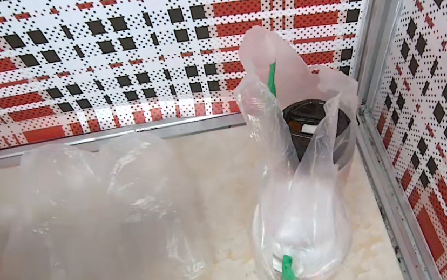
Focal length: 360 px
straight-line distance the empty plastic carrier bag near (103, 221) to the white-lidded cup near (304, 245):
368 millimeters.
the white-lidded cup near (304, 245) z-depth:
275 millimeters.
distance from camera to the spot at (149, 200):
561 millimeters.
